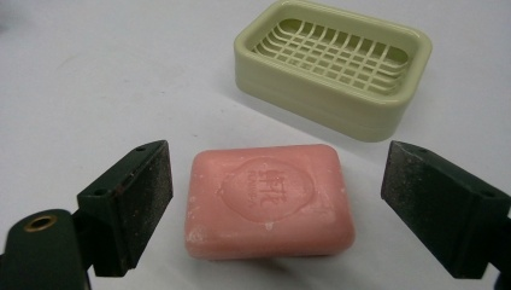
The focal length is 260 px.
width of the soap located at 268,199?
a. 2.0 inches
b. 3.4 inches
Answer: a
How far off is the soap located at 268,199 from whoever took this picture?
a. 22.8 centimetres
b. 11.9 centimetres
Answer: b
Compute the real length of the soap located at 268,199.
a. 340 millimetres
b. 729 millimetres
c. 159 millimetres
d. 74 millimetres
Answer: d
